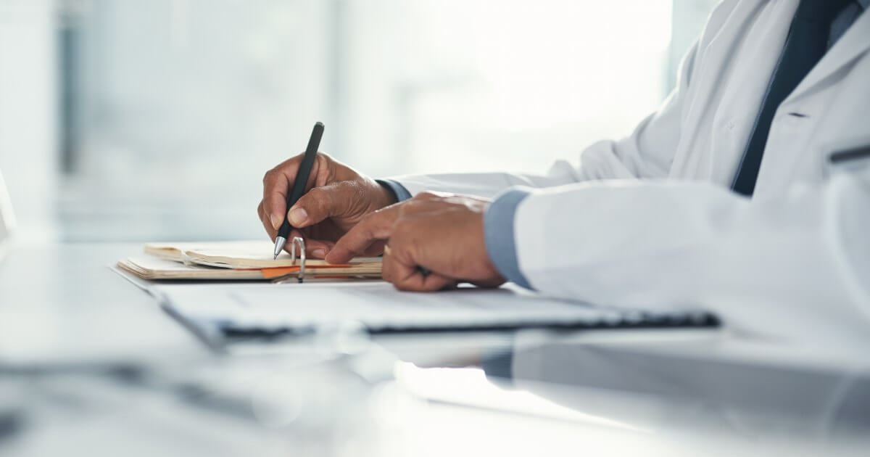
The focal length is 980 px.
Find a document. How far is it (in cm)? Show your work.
Position in the image: (394, 307)
Endpoints: (164, 303), (712, 316)
Span in pixels = sqrt((712 - 164)^2 + (316 - 303)^2) = 548 px
Actual span ≈ 36.1 cm
Depth = focal length * actual span / span in pixels = 980 * 36.1 / 548 = 64.6 cm
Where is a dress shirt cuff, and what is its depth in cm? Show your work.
Position in the image: (504, 234)
Endpoints: (503, 191), (507, 279)
Span in pixels = sqrt((507 - 503)^2 + (279 - 191)^2) = 88 px
Actual span ≈ 6.6 cm
Depth = focal length * actual span / span in pixels = 980 * 6.6 / 88 = 73.5 cm
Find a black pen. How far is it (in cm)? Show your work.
Position in the image: (299, 184)
Endpoints: (273, 257), (320, 123)
Span in pixels = sqrt((320 - 273)^2 + (257 - 123)^2) = 142 px
Actual span ≈ 15.2 cm
Depth = focal length * actual span / span in pixels = 980 * 15.2 / 142 = 104.9 cm
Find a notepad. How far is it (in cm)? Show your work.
Position in the image: (238, 262)
Endpoints: (122, 260), (378, 267)
Span in pixels = sqrt((378 - 122)^2 + (267 - 260)^2) = 256 px
Actual span ≈ 22.9 cm
Depth = focal length * actual span / span in pixels = 980 * 22.9 / 256 = 87.7 cm
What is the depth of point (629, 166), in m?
1.340
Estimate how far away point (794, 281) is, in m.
0.604
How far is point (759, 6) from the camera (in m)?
1.207
